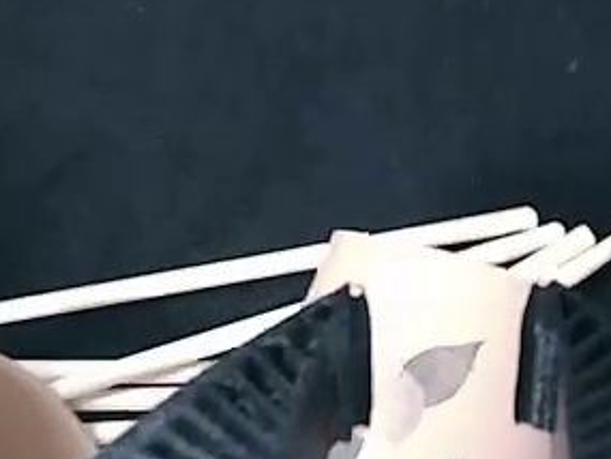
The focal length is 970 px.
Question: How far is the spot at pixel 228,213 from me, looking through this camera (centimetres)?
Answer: 24.2 cm

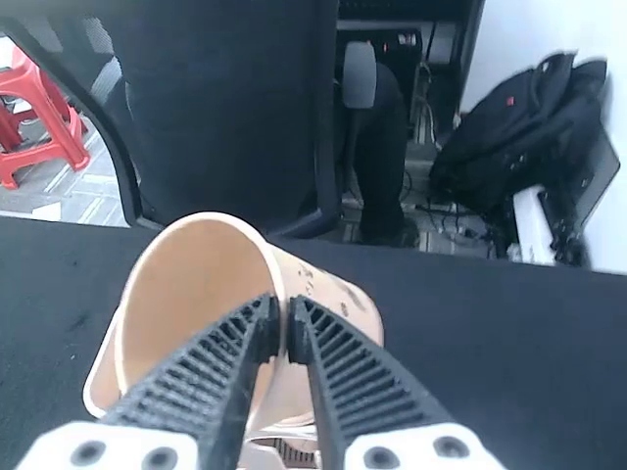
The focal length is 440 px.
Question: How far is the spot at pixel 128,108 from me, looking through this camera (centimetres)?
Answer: 64.4 cm

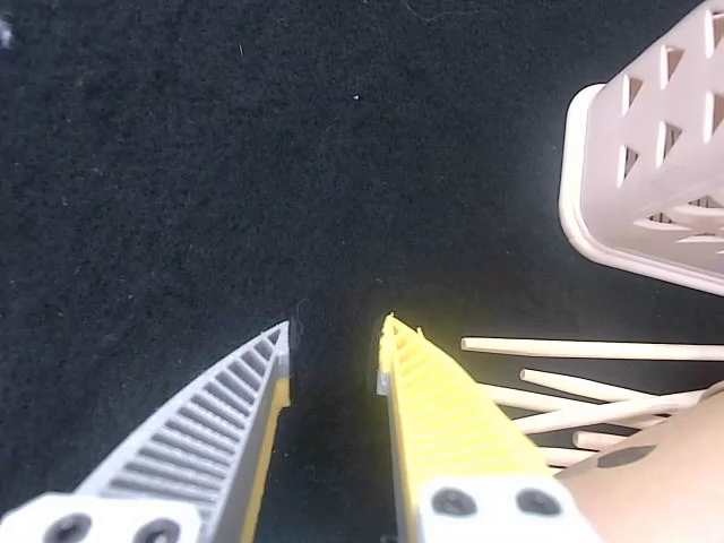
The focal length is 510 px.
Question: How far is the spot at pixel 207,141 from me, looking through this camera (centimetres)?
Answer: 16.3 cm

